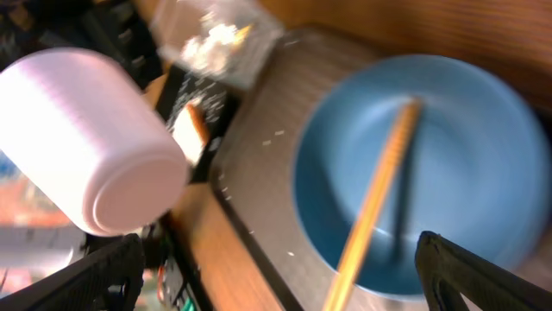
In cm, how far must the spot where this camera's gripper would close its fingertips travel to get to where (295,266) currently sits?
26.4

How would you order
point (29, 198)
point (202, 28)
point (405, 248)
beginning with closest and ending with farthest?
1. point (405, 248)
2. point (202, 28)
3. point (29, 198)

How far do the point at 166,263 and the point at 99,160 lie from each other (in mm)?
449

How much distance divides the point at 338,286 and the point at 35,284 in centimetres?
21.7

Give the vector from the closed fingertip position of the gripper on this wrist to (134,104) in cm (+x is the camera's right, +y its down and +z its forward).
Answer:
(-6.9, -5.9, 4.5)

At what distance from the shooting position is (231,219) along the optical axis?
436 millimetres

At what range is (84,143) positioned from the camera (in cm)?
12.0

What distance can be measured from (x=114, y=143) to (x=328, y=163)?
9.31 inches

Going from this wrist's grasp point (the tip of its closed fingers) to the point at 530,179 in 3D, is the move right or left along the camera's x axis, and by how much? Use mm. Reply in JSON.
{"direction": "right", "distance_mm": 158}

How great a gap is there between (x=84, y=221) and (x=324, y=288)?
0.257 m

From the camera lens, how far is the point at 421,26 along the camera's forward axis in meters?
0.286

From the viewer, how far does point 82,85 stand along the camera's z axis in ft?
0.436

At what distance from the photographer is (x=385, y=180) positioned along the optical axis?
24.8cm

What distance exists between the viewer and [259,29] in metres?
0.413

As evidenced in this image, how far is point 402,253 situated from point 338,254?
0.057 meters

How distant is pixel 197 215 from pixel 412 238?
0.372 meters

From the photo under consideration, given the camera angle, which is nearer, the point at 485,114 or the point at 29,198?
the point at 485,114

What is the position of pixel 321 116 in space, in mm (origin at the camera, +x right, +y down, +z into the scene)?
(51, -41, 303)

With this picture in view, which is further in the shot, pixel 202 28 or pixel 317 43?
pixel 202 28

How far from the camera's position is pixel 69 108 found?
12.6cm

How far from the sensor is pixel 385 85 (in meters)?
0.269

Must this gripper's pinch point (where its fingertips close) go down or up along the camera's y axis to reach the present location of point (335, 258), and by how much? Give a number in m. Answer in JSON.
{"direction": "down", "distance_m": 0.062}

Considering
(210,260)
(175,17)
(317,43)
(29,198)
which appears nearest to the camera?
(317,43)

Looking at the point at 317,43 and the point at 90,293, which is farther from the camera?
the point at 317,43

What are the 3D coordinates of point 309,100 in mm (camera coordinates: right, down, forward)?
(47, -70, 370)

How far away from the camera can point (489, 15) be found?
0.803 feet

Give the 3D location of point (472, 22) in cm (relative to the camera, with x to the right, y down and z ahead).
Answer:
(18.1, -12.0, 25.3)
